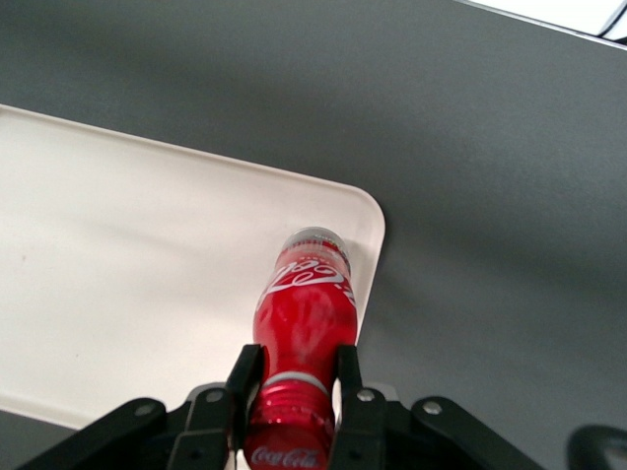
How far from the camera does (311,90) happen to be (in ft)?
1.072

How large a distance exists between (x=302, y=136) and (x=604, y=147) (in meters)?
0.259

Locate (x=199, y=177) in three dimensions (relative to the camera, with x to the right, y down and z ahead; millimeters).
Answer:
(-100, -50, 335)

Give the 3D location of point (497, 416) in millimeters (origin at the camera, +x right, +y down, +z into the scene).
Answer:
(165, 163, 335)

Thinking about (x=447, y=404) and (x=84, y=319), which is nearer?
(x=447, y=404)

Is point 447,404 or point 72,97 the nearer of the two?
point 447,404

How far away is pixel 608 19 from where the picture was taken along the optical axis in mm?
312

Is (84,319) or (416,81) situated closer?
(416,81)

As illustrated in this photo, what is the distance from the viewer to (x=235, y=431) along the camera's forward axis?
11.1 centimetres

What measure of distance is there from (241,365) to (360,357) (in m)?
0.227

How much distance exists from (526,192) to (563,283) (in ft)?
0.282

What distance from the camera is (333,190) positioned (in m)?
0.330

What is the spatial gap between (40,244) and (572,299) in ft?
1.565

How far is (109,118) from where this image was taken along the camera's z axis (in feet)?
1.104

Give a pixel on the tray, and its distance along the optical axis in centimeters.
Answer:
(117, 255), 34.2 centimeters

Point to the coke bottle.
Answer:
(303, 320)

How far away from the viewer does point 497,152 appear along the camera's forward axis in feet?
1.058

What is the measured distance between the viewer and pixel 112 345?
34.7cm

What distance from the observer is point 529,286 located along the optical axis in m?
0.328
